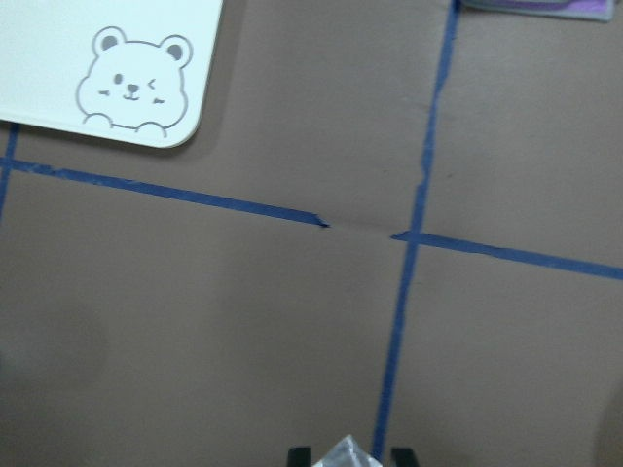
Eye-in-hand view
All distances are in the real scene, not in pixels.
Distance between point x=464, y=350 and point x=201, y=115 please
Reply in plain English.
The estimated distance from point x=201, y=115 to point x=464, y=350 is 31.0 centimetres.
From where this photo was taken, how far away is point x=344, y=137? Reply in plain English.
The distance between the lens and point x=344, y=137 is 39.7 centimetres.
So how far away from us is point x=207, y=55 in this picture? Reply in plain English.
Point x=207, y=55 lies at roughly 41.6 centimetres from the camera.
